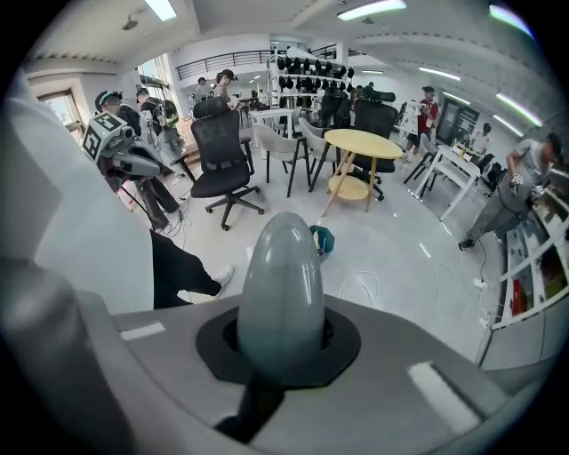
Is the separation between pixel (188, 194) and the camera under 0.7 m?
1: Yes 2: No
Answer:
2
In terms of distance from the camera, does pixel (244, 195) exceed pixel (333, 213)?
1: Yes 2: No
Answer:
1
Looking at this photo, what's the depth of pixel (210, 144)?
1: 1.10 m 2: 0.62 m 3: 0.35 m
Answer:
1
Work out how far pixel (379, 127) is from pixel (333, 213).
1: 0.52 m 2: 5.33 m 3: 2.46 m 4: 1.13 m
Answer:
4
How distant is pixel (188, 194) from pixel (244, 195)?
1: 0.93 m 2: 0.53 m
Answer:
1
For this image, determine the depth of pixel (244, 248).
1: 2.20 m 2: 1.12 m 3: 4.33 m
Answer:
2
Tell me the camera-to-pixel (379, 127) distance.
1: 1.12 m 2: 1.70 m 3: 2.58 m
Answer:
1
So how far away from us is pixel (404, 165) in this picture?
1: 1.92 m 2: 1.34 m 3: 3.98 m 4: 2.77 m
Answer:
1
